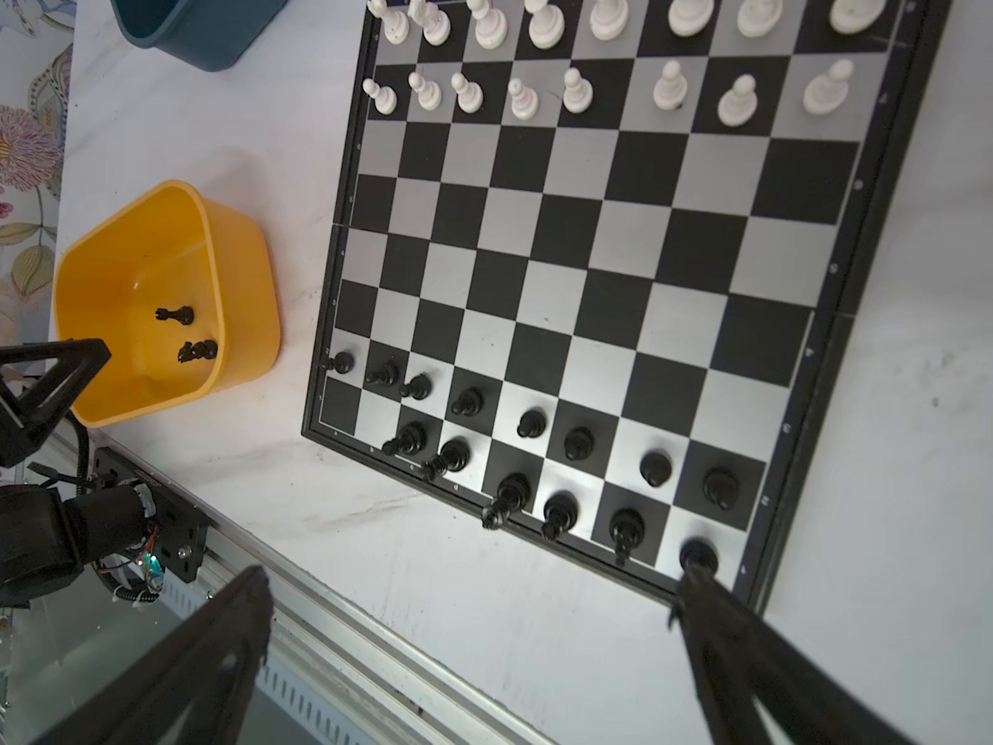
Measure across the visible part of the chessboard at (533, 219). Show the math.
True size ≈ 31.6 cm
Endpoints: (342, 162), (853, 316)
Apparent size = √((853 - 342)² + (316 - 162)²) = 534 px
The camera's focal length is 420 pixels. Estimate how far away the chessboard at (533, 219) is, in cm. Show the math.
Distance = focal length × true size / apparent size = 420 × 31.6 / 534 = 24.9 cm
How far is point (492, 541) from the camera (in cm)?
29.2
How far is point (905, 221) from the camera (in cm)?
19.8
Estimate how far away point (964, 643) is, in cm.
19.3
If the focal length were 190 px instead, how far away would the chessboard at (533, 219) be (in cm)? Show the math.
Distance = focal length × true size / apparent size = 190 × 31.6 / 534 = 11.2 cm
